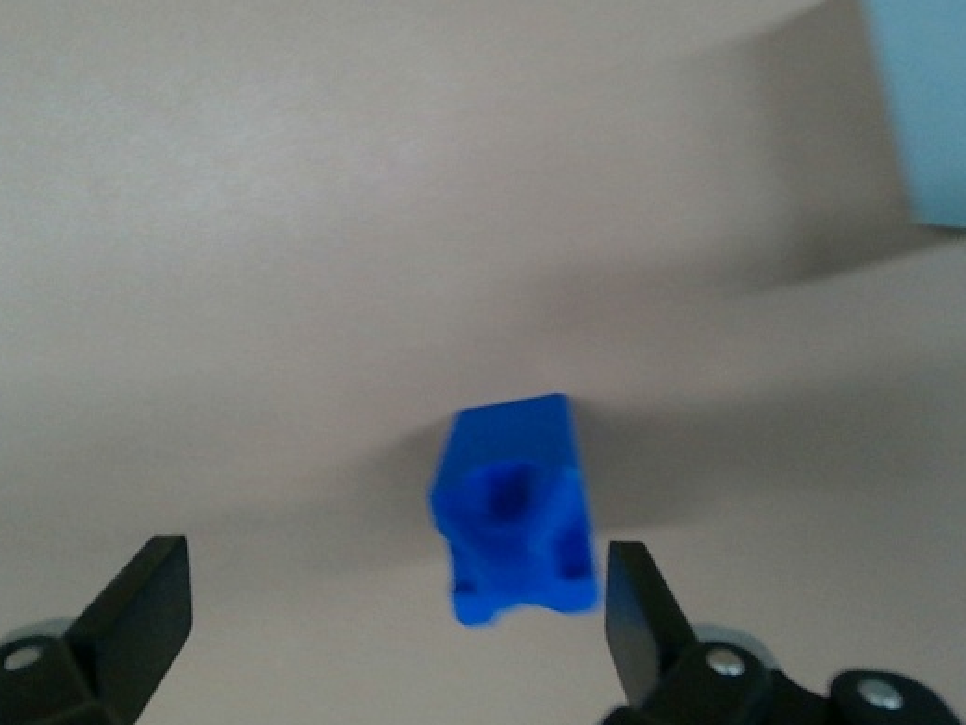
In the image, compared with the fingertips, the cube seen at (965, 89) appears higher.
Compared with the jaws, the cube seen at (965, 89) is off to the right.
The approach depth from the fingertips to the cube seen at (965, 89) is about 2.8 inches.
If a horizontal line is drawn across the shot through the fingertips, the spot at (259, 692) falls below it.
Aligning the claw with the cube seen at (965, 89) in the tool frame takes 6.4 inches to the right and 4.2 inches up.
